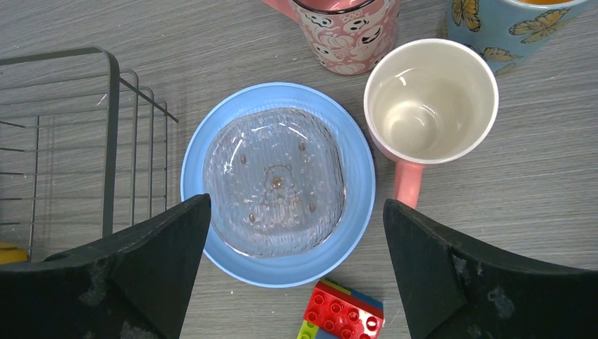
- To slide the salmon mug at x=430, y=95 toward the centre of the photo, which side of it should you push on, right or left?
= right
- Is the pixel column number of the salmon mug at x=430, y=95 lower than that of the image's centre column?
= no
